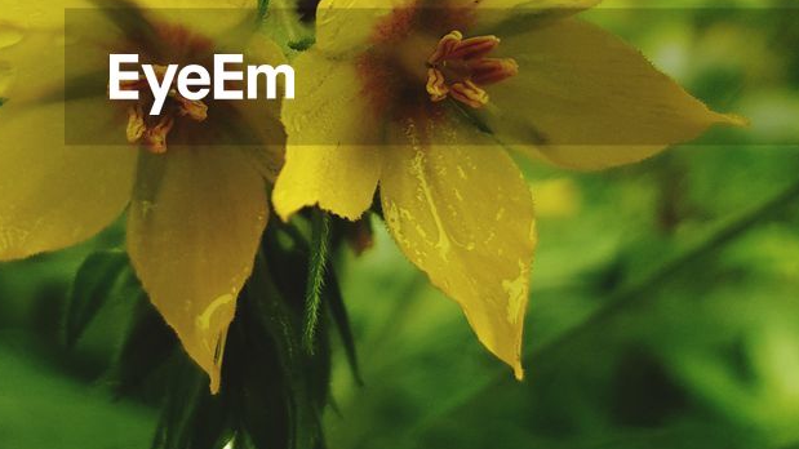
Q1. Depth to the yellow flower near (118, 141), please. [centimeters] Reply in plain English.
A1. The yellow flower near (118, 141) has a depth from the camera of 10 cm.

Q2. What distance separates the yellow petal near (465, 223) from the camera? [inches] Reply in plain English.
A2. The estimated depth of the yellow petal near (465, 223) from the camera is 4 in.

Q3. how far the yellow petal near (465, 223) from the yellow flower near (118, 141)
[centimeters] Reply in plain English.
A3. The yellow petal near (465, 223) and the yellow flower near (118, 141) are 2 cm apart.

